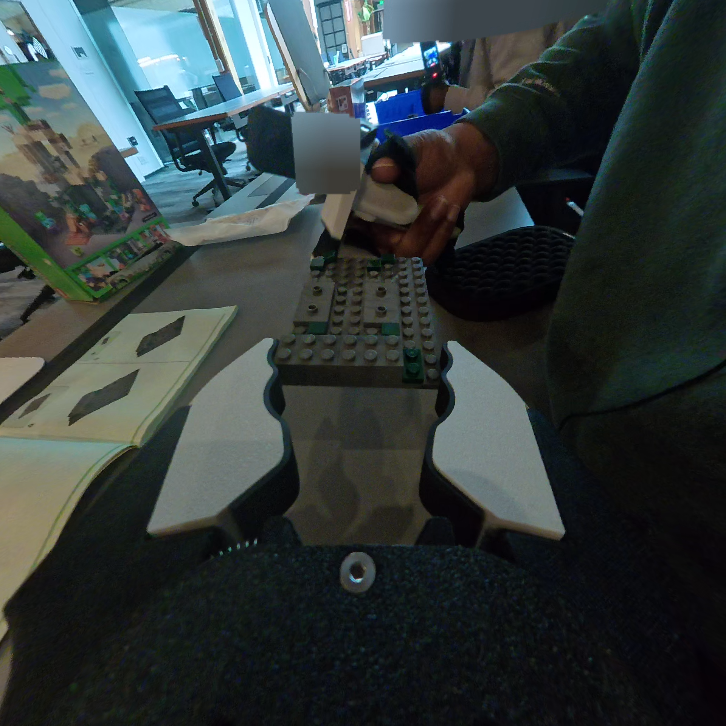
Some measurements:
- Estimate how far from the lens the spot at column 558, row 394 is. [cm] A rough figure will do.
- 21 cm
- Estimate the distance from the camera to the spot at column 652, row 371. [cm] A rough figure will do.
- 14 cm
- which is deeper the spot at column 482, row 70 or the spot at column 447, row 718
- the spot at column 482, row 70
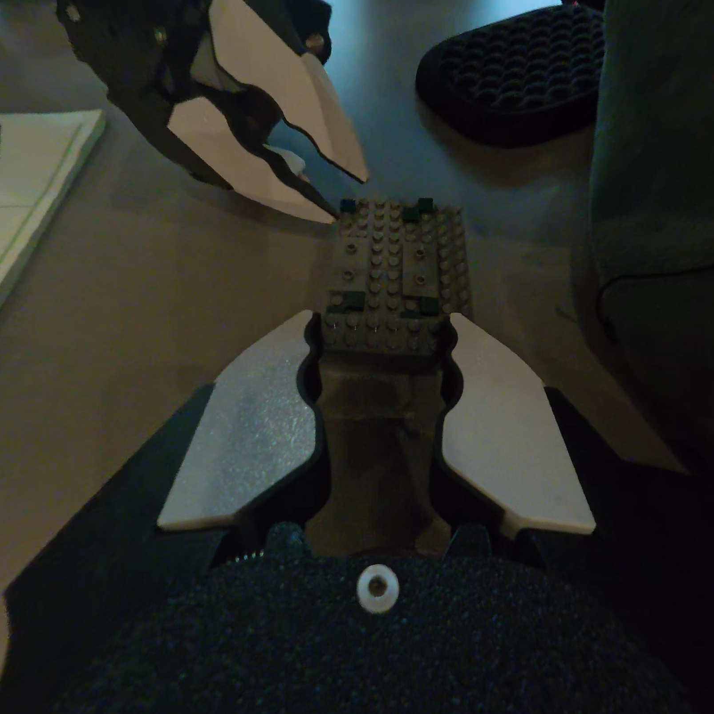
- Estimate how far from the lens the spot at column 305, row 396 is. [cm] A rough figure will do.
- 10 cm
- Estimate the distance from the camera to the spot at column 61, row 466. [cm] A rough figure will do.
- 17 cm
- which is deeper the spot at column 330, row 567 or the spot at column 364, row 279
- the spot at column 364, row 279
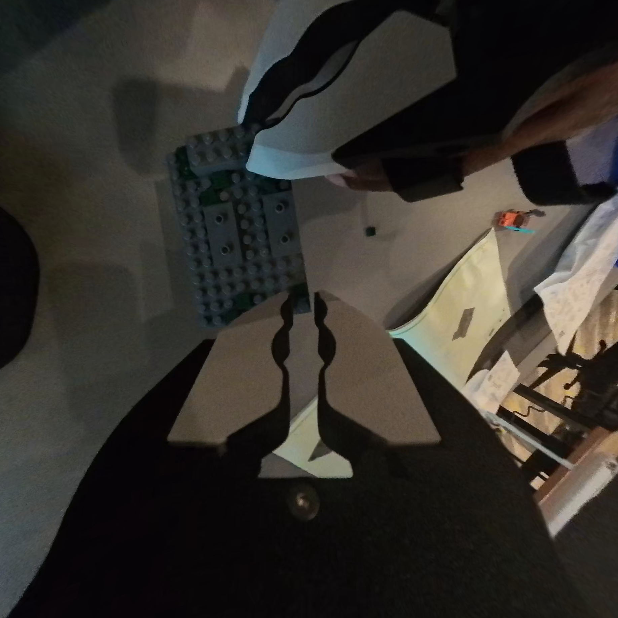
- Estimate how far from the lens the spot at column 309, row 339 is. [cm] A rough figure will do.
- 29 cm
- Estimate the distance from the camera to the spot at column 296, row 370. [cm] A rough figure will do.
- 29 cm
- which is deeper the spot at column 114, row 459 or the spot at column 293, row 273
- the spot at column 293, row 273
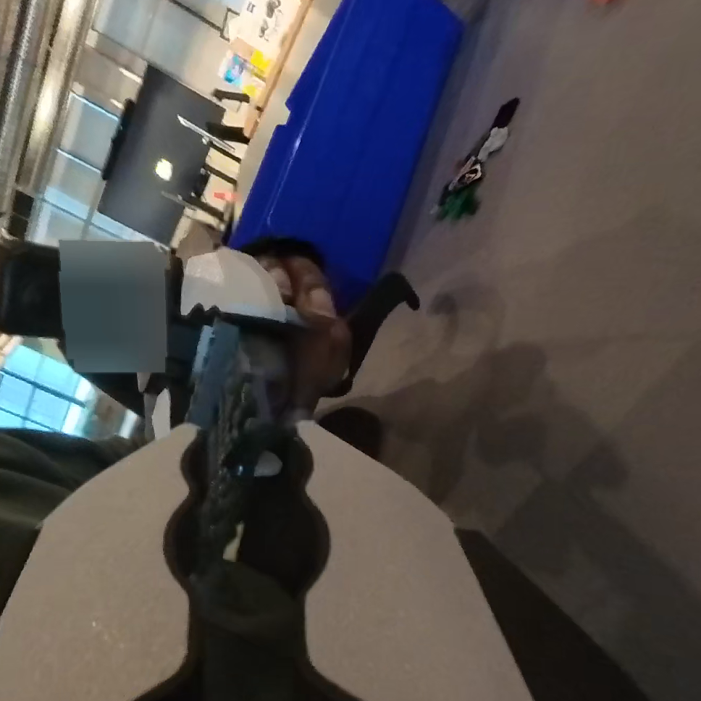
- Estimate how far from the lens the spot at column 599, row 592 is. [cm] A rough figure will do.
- 18 cm
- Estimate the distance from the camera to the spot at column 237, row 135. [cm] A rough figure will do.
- 333 cm
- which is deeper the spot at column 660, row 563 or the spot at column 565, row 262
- the spot at column 565, row 262
